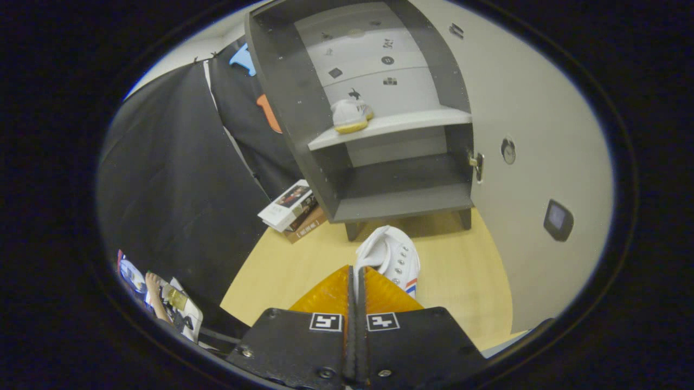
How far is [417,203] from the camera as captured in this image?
1.232ft

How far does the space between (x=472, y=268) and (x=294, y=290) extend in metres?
0.444

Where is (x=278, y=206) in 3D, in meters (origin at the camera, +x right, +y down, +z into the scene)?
(-0.259, 0.018, 0.591)

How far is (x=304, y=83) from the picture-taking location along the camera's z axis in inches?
13.89

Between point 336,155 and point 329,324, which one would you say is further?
point 336,155

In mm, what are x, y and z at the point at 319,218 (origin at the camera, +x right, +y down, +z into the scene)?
(-113, 62, 594)

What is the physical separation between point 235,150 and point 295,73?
73.5 centimetres

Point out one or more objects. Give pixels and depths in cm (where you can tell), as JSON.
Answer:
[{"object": "dark grey shoe cabinet", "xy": [303, 124], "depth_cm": 34.2}, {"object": "yellowish sole", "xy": [352, 128], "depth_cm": 29.7}, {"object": "round knob", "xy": [508, 150]}]

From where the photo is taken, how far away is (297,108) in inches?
12.70

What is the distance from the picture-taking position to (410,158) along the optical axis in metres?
0.561

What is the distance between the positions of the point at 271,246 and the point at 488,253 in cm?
68.2

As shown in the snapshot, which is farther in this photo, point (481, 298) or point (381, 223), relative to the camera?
point (381, 223)

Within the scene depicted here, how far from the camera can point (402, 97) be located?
43.3cm

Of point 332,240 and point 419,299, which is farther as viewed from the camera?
point 332,240

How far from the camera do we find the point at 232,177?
826 millimetres

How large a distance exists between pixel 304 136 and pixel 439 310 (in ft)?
1.265

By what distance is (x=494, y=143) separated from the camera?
0.182 meters

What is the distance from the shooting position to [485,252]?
31.4 centimetres
